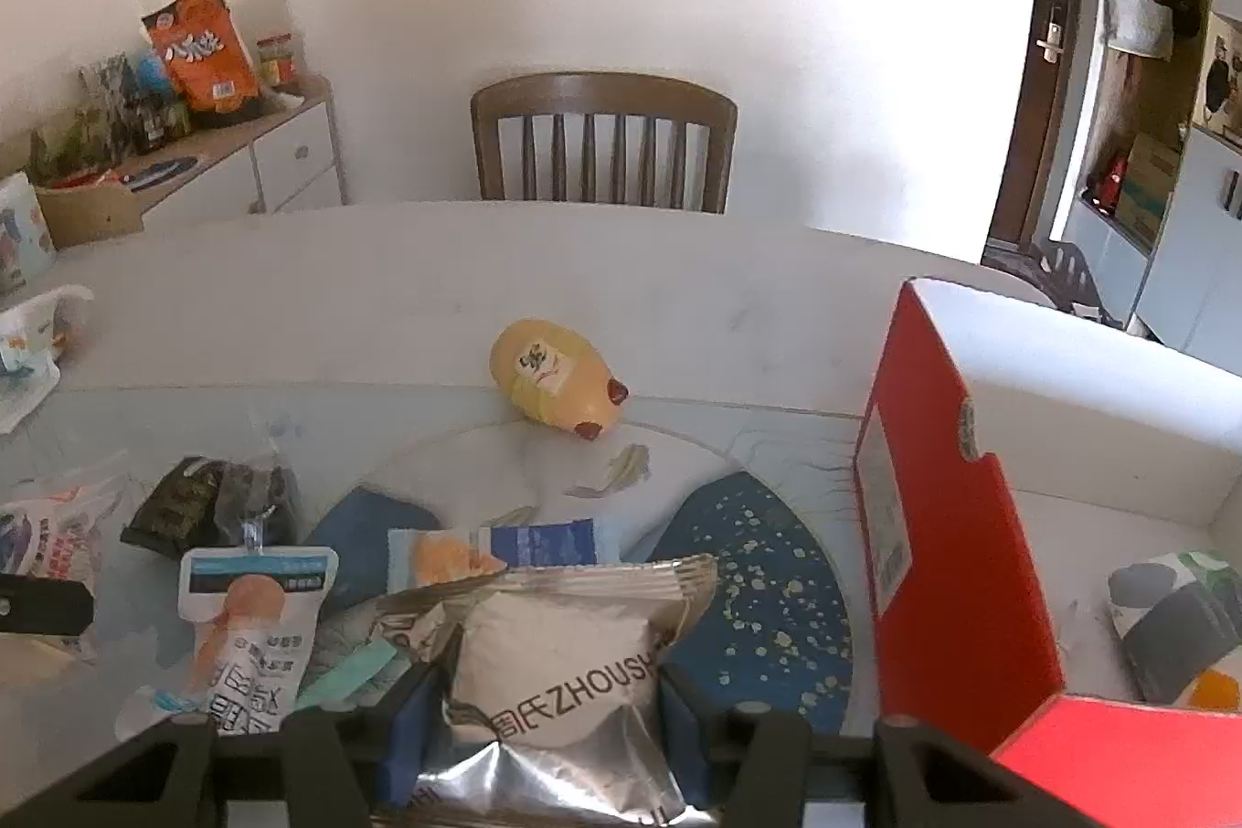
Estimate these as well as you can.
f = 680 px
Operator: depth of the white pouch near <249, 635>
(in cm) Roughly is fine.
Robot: 25 cm
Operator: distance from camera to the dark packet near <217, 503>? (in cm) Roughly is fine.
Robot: 27 cm
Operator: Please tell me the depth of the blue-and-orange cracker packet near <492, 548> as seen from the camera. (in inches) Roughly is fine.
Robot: 11 in
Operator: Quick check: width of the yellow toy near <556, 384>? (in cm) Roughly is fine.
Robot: 5 cm
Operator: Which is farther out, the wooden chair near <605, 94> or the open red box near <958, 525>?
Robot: The wooden chair
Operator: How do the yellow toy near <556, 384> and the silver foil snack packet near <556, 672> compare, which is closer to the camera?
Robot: The silver foil snack packet
